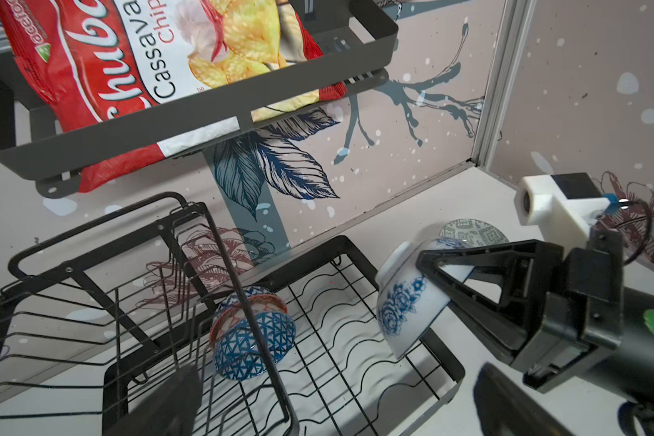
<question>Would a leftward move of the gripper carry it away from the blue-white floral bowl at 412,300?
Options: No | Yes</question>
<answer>Yes</answer>
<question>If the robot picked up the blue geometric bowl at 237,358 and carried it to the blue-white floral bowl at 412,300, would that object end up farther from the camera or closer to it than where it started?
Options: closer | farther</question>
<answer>closer</answer>
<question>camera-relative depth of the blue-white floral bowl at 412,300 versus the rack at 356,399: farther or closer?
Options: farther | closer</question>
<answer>closer</answer>
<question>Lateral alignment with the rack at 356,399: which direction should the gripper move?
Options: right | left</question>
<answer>right</answer>
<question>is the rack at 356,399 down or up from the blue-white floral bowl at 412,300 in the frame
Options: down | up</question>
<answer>down</answer>
